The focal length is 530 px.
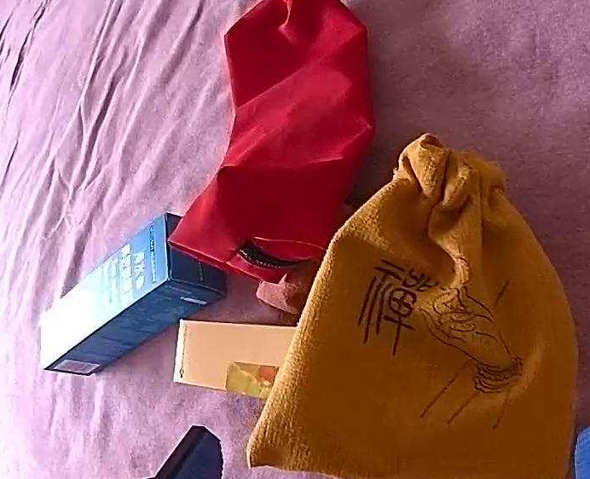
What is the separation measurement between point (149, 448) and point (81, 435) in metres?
0.10

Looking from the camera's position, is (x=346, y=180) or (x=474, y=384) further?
(x=346, y=180)

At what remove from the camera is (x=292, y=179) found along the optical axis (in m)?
0.22

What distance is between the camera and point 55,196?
1.708 feet

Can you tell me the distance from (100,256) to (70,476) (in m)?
0.20

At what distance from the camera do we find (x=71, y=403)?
42.4 cm

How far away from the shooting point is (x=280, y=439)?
17.7 cm

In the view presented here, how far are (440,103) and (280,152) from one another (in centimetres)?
8.6

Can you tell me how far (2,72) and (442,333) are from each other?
96.3 cm

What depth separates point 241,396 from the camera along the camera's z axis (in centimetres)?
29.5

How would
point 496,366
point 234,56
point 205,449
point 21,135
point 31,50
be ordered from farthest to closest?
point 31,50 > point 21,135 > point 234,56 > point 496,366 > point 205,449

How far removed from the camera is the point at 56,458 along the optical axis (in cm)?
43.2

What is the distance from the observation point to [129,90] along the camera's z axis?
0.47 meters

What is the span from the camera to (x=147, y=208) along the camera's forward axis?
0.40 meters

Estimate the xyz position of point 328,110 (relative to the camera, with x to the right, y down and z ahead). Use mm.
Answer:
(16, -66, 261)

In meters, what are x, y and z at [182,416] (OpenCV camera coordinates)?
(-0.078, 0.113, 0.326)

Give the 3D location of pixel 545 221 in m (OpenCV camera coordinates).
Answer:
(0.110, -0.010, 0.214)

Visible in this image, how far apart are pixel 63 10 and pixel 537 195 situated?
74.0 cm

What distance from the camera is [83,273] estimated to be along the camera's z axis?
0.45 metres

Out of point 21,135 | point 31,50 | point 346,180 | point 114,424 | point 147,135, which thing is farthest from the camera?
point 31,50

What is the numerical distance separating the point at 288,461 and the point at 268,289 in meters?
0.10

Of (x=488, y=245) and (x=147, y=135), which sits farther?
(x=147, y=135)

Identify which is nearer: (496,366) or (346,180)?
(496,366)
